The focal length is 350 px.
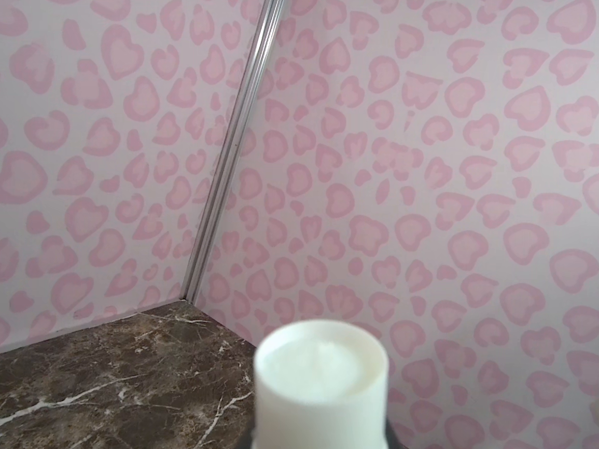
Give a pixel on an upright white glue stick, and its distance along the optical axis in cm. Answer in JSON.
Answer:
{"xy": [320, 400], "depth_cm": 5.4}

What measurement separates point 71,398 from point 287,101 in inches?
25.74

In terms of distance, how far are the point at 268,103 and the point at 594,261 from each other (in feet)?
2.35

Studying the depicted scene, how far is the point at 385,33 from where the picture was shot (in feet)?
2.37

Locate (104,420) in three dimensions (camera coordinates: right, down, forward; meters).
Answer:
(-0.265, 0.250, 0.490)

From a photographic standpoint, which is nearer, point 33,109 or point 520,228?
point 33,109

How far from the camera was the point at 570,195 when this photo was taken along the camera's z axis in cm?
59.1

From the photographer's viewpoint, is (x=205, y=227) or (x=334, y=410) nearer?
(x=334, y=410)

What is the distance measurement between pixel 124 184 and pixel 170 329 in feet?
0.94

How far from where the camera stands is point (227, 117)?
82.9 centimetres

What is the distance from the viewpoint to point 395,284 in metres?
0.72

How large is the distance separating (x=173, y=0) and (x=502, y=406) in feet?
3.00

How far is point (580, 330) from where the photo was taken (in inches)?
22.94

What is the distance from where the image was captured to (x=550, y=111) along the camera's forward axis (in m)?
0.60

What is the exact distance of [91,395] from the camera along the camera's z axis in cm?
52.0

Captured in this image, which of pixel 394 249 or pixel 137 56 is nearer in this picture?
pixel 137 56

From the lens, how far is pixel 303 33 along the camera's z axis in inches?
31.39

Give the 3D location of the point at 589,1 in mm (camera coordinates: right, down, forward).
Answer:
(504, -361, 579)
